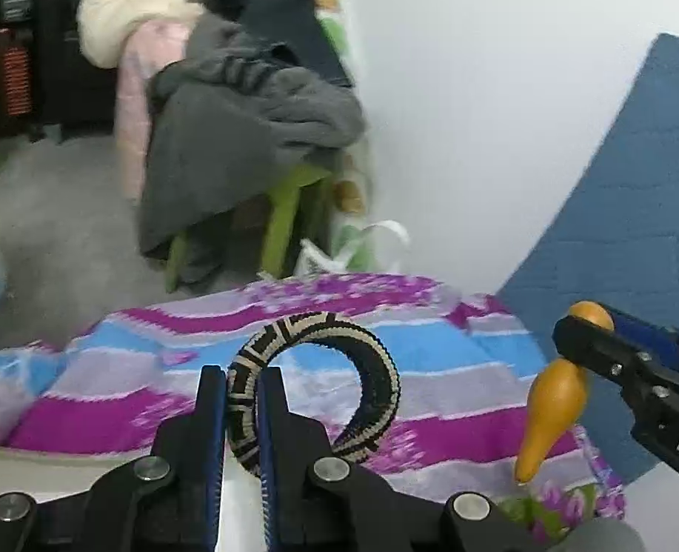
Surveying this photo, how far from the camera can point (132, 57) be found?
0.924 metres

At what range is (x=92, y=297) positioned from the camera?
94.6 centimetres

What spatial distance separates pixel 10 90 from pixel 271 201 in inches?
43.88

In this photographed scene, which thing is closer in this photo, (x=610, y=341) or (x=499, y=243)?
(x=610, y=341)

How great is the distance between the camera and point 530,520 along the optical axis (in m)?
0.426

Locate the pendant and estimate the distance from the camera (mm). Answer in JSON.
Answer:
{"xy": [557, 408], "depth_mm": 180}

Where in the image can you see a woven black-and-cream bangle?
[368,374]

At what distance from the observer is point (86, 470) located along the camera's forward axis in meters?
0.268

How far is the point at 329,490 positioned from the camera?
0.242ft

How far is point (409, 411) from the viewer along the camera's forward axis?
19.40 inches

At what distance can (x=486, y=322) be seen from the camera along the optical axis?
579mm

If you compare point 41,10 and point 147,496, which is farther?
point 41,10

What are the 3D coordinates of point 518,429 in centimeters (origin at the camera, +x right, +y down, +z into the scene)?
(21.4, 17.3, 48.0)

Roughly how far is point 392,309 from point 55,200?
1086 mm

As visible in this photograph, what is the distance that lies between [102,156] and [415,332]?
4.161ft

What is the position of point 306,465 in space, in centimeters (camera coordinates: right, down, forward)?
(-0.5, 3.6, 8.1)

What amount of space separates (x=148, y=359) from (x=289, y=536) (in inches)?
15.47

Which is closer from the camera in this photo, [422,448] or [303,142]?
[422,448]

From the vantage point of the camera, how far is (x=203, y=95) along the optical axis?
2.417 ft
